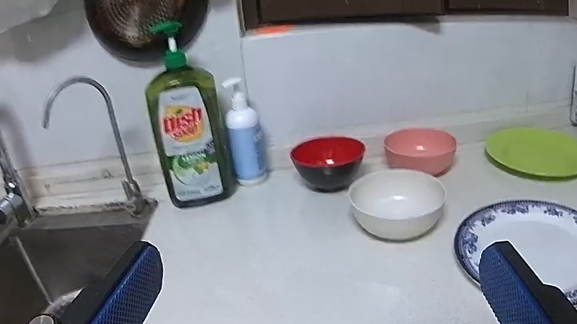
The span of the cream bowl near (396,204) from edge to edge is 0.126 metres.
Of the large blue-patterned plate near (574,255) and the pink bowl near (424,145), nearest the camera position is the large blue-patterned plate.
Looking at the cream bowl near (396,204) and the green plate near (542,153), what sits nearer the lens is the cream bowl.
